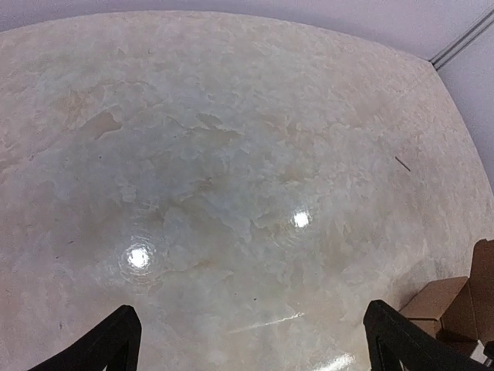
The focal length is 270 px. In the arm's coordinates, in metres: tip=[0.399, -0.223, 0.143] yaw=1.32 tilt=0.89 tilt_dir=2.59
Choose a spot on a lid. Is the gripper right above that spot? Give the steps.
Lid: pixel (429, 304)
Going straight down, the gripper lands at: (195, 304)
Gap right in the image ~ 0.256 m
Gap up in the image ~ -0.028 m
Image right, in the arm's axes = (cos(yaw), sin(yaw)) = (cos(1.32), sin(1.32)) = (0.248, 0.969)
Image up, in the arm's axes = (-sin(yaw), cos(yaw)) = (-0.969, 0.248)
Move = gap right * image right + gap up * image up = 0.256 * (0.248, 0.969) + (-0.028) * (-0.969, 0.248) = (0.091, 0.241) m
Goal = tip + move = (0.399, -0.223) + (0.091, 0.241) = (0.490, 0.018) m
Length of the move = sqrt(0.091**2 + 0.241**2) = 0.258 m
Lined up (within 0.02 m)? 0.258 >= 0.02, so no
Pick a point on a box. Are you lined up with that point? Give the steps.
Box: pixel (453, 308)
Going straight down, the gripper lands at: (195, 304)
Gap right in the image ~ 0.338 m
Gap up in the image ~ -0.050 m
Image right, in the arm's axes = (cos(yaw), sin(yaw)) = (cos(1.32), sin(1.32)) = (0.248, 0.969)
Image up, in the arm's axes = (-sin(yaw), cos(yaw)) = (-0.969, 0.248)
Move = gap right * image right + gap up * image up = 0.338 * (0.248, 0.969) + (-0.050) * (-0.969, 0.248) = (0.132, 0.315) m
Goal = tip + move = (0.399, -0.223) + (0.132, 0.315) = (0.531, 0.092) m
Length of the move = sqrt(0.132**2 + 0.315**2) = 0.342 m
Lined up (within 0.02 m)? 0.342 >= 0.02, so no
